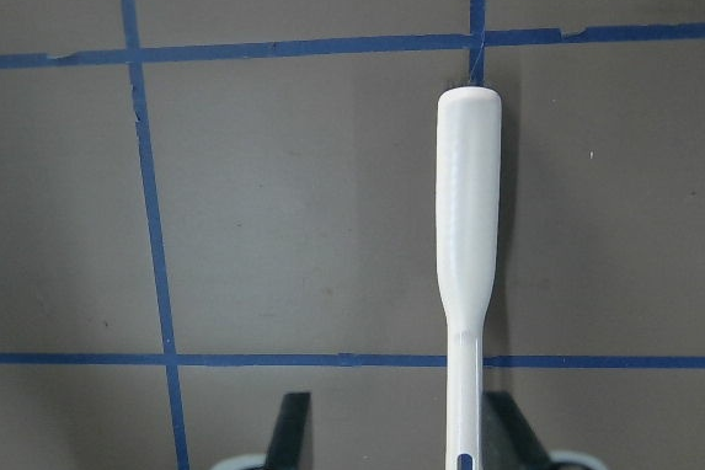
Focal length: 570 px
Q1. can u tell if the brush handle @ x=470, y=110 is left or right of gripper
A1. Right, I think.

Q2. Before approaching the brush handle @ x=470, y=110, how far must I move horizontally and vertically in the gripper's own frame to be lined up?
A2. It's 0.057 metres right and 0.106 metres up.

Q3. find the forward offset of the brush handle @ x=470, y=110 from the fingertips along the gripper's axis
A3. It's 0.190 metres.

